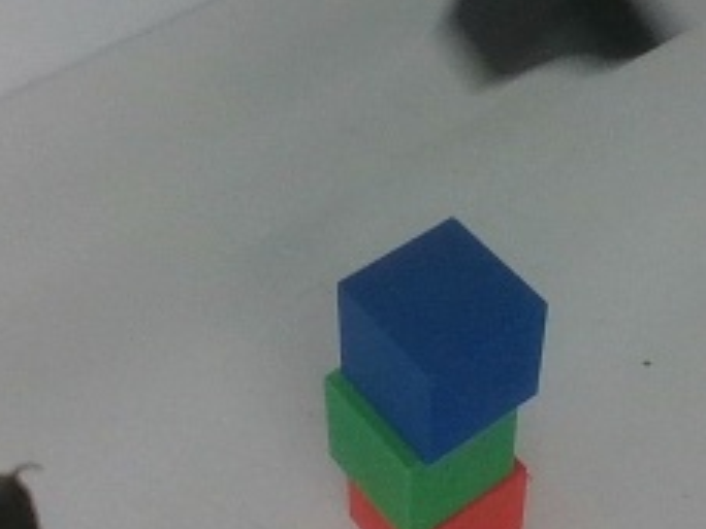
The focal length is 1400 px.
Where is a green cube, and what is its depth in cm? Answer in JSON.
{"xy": [419, 490], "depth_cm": 49.0}
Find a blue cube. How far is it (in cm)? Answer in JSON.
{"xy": [441, 313], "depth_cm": 46.0}
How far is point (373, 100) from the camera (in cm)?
76.9
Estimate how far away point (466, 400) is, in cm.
46.6
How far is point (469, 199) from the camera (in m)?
0.71
